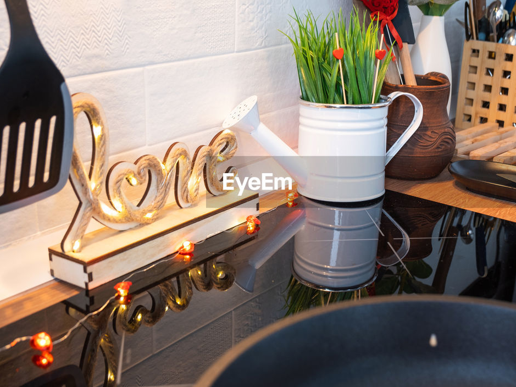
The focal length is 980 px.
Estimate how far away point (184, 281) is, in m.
1.041
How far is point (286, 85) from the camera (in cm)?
130.6
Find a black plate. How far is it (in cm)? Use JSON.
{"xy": [500, 185], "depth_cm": 125.6}
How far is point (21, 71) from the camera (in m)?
0.928
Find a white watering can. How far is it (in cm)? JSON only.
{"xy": [332, 145], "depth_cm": 120.0}
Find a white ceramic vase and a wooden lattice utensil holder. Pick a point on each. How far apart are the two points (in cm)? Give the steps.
White ceramic vase: at (432, 50), depth ~ 145.8 cm
Wooden lattice utensil holder: at (509, 85), depth ~ 153.0 cm
Gap across the image ~ 13.6 cm
Depth gap = 153.0 - 145.8 = 7.2 cm
Total distance = sqrt(gap across the image**2 + depth gap**2) = sqrt(13.6**2 + 7.2**2) = 15.4 cm
